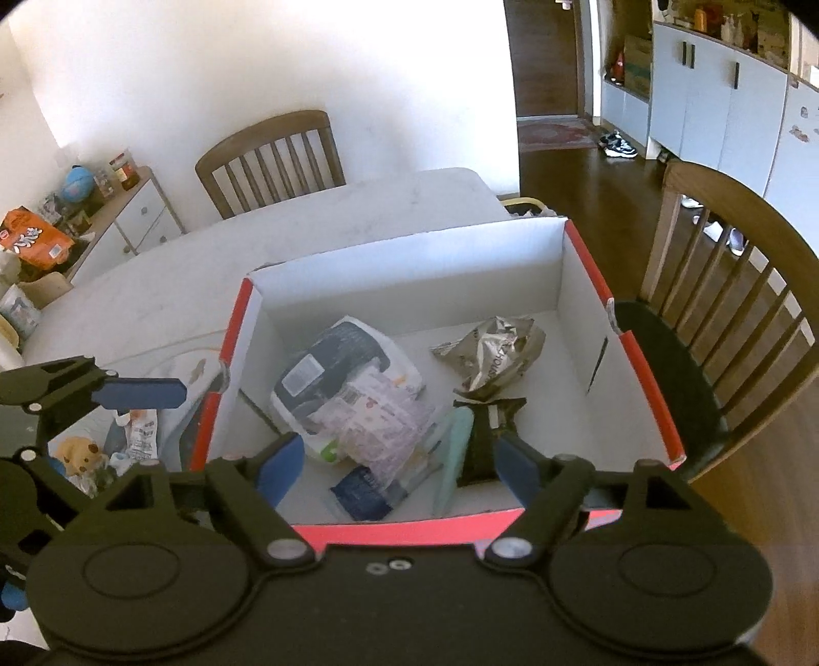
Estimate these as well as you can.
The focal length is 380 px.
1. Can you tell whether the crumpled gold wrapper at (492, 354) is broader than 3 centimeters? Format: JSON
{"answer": true}
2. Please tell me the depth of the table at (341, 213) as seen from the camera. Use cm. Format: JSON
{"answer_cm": 54.6}
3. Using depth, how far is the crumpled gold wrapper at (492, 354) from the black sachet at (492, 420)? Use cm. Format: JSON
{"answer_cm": 5.2}
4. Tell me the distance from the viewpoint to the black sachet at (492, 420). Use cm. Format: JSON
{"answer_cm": 26.5}
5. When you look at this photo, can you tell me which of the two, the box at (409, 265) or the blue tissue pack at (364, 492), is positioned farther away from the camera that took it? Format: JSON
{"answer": "box"}
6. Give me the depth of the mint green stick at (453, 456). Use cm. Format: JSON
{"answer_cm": 26.0}
